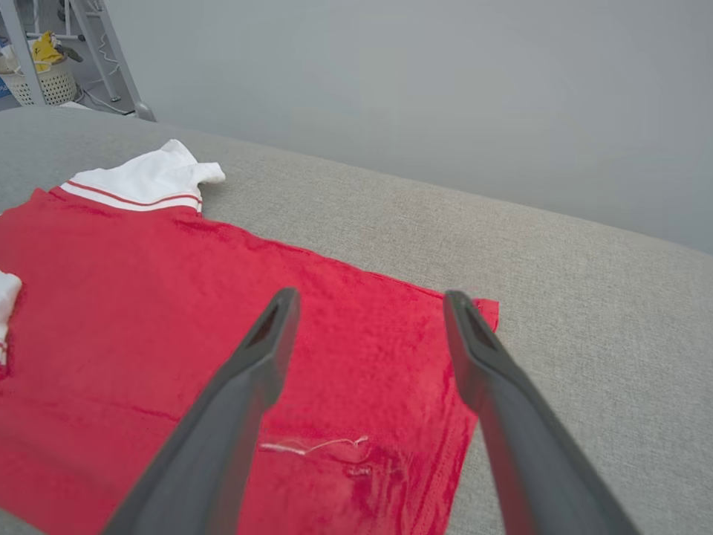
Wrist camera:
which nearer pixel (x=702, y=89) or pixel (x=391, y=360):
pixel (x=391, y=360)
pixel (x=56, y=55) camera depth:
50 inches
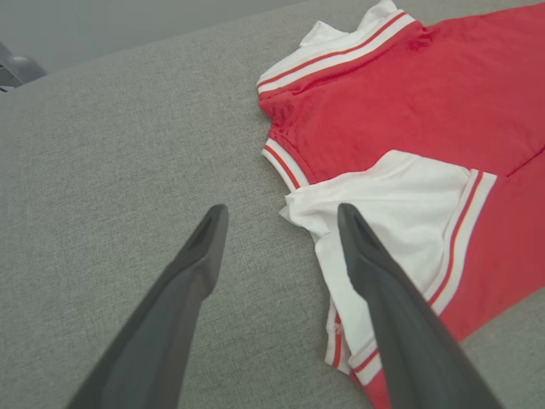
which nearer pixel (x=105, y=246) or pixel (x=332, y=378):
pixel (x=332, y=378)
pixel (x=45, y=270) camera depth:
8 inches
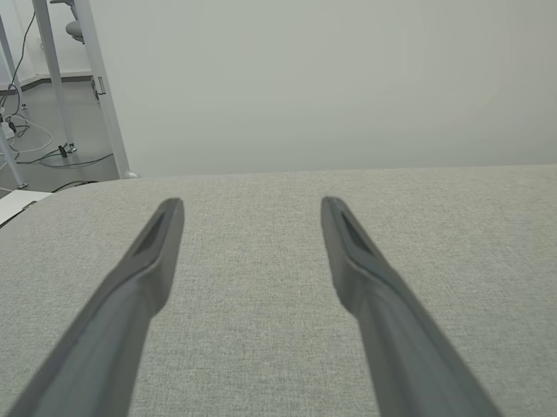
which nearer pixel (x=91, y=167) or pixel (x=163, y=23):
pixel (x=163, y=23)
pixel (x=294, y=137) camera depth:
27 inches
